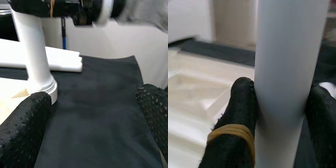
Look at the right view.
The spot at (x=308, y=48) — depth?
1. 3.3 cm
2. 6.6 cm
2

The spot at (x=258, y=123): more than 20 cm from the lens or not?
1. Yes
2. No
2

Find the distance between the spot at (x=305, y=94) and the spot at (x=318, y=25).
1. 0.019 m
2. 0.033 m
2

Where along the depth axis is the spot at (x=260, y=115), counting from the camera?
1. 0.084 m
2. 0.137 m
1

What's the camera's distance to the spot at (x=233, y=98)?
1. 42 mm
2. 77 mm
2

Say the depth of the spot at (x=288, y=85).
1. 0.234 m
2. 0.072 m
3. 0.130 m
2

